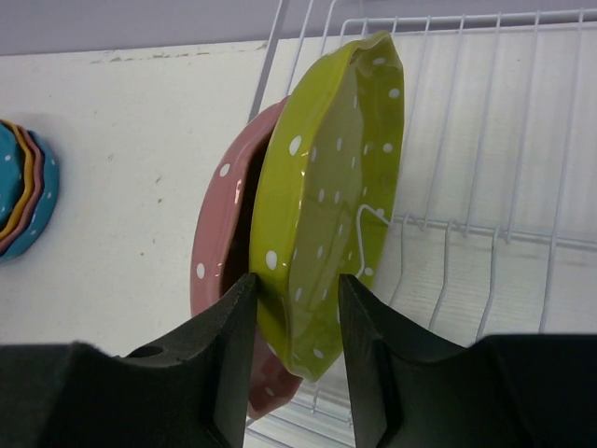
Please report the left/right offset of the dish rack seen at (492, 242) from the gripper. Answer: Right 6.2 inches
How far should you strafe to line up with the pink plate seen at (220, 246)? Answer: Left 1.3 inches
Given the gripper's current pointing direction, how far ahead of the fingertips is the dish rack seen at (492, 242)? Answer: 4.2 inches
